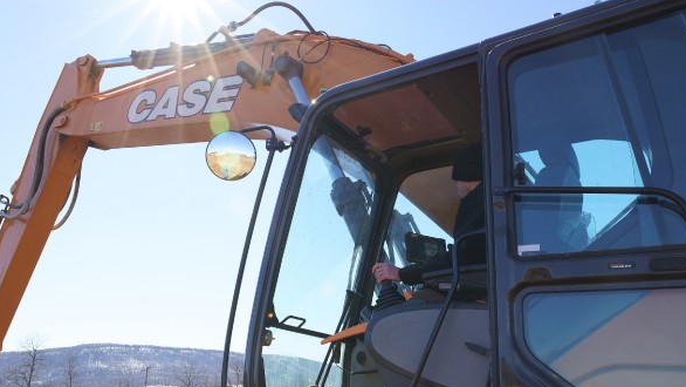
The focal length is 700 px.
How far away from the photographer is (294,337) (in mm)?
3497

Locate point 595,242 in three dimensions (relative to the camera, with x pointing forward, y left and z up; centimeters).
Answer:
(223, -74, -15)

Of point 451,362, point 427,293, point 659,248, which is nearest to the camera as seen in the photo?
point 659,248

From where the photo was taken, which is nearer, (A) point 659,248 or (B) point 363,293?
(A) point 659,248

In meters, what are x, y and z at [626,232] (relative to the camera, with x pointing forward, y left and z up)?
(2.21, -0.82, -0.12)

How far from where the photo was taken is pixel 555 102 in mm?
2539

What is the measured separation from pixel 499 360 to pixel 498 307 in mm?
165

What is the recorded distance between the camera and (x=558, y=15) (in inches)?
102

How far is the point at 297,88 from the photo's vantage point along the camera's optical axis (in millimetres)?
4130

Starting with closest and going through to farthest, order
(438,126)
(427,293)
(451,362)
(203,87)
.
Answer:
(451,362) < (427,293) < (438,126) < (203,87)

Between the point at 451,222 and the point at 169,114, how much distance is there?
2.04 meters

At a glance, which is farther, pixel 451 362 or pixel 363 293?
pixel 363 293

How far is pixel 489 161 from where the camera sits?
2495 millimetres

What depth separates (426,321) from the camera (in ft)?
8.74

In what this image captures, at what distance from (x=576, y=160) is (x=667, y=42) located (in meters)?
0.43

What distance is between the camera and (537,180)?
2448mm

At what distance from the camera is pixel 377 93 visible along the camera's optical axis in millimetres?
3048

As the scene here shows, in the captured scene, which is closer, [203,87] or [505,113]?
[505,113]

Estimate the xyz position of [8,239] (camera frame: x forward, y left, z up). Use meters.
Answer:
(5.27, 2.64, -0.36)

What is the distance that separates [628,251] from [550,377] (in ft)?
1.38

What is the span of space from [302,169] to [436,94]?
0.72 meters

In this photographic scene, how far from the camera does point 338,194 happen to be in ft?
12.6

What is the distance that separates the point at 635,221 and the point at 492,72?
734mm
